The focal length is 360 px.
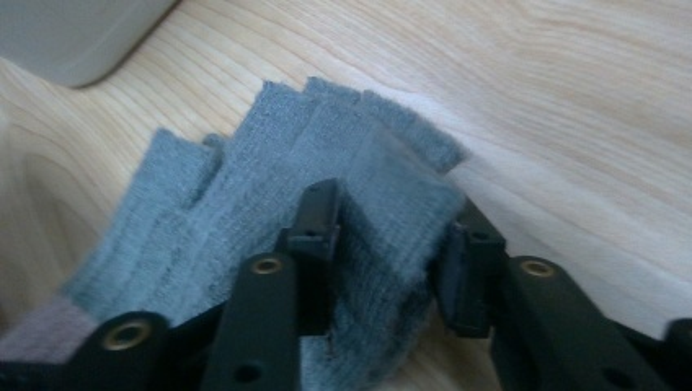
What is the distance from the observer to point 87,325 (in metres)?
0.108

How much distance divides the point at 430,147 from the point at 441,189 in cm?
3.7

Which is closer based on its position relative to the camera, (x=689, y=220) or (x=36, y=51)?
(x=689, y=220)

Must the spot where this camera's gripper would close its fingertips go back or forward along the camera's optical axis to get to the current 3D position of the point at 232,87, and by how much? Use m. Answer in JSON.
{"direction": "forward", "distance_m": 0.042}

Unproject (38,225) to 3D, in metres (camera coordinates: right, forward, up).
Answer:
(-0.137, 0.157, -0.014)

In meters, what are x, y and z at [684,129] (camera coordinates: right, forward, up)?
(0.099, 0.103, 0.019)

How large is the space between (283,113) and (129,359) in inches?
3.03

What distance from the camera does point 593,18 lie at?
121 mm

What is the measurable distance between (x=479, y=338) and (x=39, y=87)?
0.242 metres

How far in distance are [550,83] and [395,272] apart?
8.7 centimetres

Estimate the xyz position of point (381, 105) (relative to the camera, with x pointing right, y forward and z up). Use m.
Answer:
(0.013, 0.129, 0.033)

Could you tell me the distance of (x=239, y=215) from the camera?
0.100 m

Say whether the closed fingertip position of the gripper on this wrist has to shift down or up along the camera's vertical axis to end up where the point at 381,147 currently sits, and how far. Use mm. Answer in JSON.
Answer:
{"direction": "up", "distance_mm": 19}

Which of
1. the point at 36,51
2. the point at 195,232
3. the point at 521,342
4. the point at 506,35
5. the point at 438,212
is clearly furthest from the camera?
the point at 36,51

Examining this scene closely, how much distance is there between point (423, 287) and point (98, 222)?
13.9 cm

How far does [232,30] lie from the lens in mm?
166

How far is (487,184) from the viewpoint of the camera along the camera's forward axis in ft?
0.369

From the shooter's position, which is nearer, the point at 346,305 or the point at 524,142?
the point at 346,305

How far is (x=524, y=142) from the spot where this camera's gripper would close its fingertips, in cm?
5.4

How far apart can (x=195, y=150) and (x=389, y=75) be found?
0.075 meters

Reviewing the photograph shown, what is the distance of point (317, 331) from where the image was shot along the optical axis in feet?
0.242

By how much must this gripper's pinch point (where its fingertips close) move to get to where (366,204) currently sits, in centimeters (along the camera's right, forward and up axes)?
(-0.4, -2.3, 0.4)

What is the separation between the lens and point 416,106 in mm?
128

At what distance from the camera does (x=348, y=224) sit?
0.296 feet

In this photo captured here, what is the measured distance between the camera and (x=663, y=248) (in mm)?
95

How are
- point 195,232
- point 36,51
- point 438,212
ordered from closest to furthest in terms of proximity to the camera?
point 438,212
point 195,232
point 36,51

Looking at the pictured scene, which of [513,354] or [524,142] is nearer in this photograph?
[513,354]
